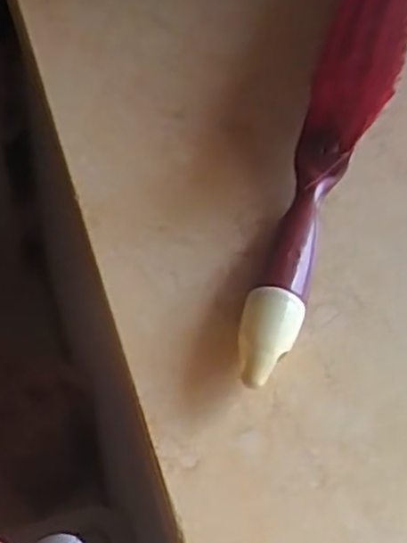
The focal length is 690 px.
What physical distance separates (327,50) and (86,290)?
0.776m

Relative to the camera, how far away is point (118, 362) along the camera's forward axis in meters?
1.112

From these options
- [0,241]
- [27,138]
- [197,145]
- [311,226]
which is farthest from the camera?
[0,241]

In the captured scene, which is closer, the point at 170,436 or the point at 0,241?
the point at 170,436

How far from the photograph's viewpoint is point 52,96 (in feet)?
1.473

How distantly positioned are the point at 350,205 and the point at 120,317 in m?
0.159

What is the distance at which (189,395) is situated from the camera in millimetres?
361

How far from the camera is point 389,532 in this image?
0.339 m

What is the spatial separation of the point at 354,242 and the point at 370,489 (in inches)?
5.76

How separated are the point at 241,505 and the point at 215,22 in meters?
0.330

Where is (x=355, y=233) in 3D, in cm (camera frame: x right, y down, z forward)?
(9.1, -2.2, 42.6)

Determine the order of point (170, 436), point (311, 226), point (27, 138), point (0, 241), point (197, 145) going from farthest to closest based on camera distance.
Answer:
point (0, 241) → point (27, 138) → point (197, 145) → point (311, 226) → point (170, 436)

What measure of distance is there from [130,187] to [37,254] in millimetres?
912

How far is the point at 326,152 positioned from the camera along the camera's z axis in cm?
42.4

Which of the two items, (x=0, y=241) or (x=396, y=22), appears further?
(x=0, y=241)

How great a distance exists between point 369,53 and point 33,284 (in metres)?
1.071

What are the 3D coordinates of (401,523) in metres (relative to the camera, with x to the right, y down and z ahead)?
(0.097, 0.124, 0.341)

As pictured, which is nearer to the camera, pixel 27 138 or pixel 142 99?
pixel 142 99

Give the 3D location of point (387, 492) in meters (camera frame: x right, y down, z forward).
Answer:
(0.092, 0.111, 0.348)

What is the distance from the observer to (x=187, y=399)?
1.181ft

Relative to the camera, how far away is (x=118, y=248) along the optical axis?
40.2 centimetres

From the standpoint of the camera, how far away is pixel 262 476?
1.131 feet

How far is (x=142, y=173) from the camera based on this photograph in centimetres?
42.6
